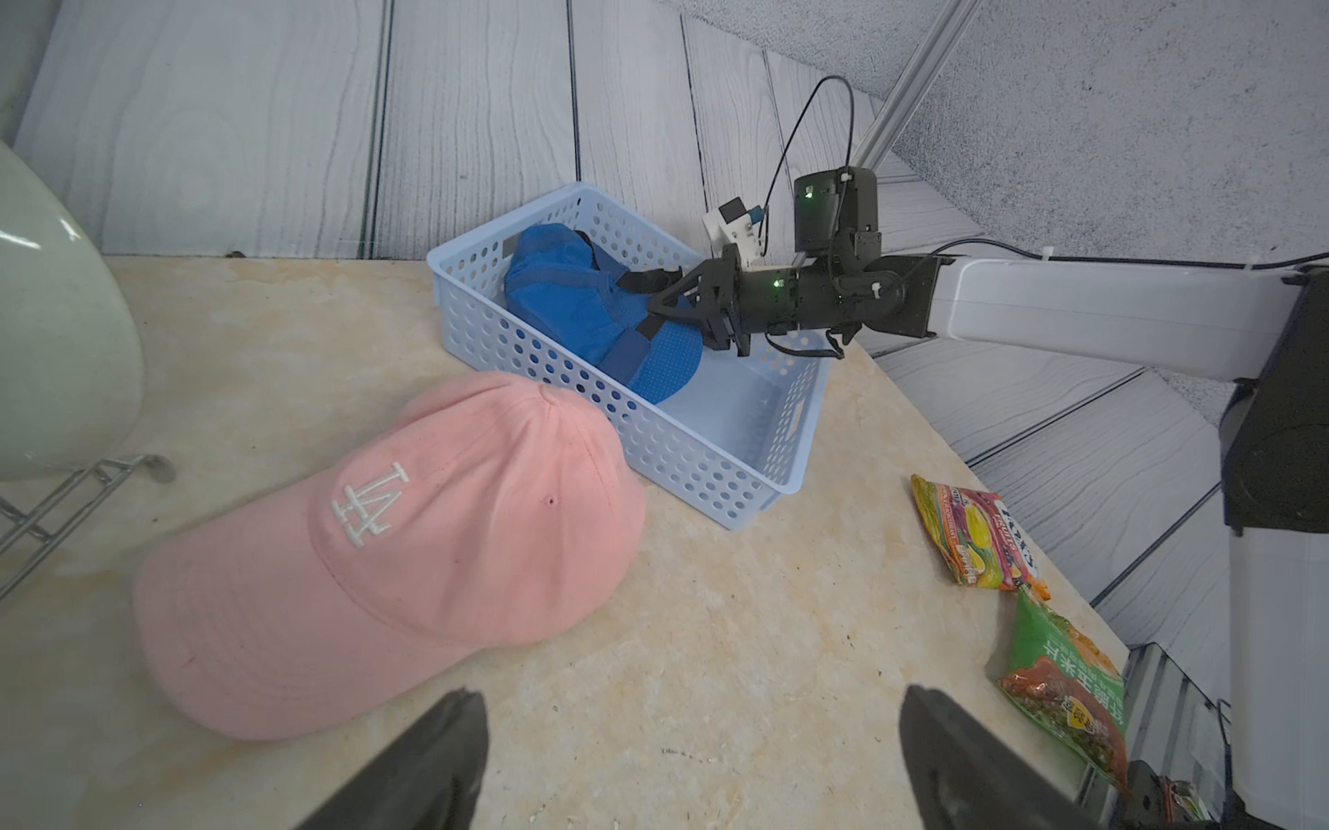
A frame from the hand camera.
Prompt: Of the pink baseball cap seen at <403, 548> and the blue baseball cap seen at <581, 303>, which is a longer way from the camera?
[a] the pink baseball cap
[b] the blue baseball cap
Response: b

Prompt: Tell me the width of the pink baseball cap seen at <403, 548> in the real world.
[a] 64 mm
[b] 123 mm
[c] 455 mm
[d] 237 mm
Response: b

